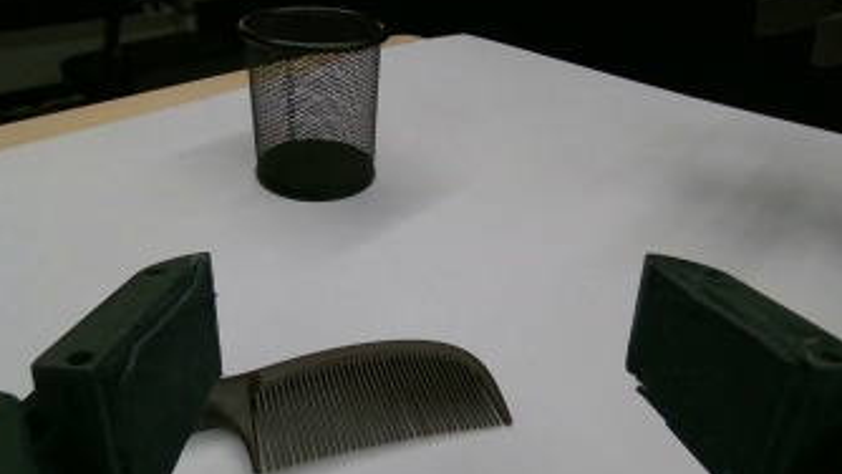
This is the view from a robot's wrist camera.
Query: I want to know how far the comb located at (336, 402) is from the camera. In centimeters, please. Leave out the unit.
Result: 22.3
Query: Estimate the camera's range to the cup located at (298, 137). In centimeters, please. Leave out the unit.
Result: 33.2
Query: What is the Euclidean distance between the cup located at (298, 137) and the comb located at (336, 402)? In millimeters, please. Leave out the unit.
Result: 178
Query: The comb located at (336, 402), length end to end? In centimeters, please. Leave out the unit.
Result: 12.0
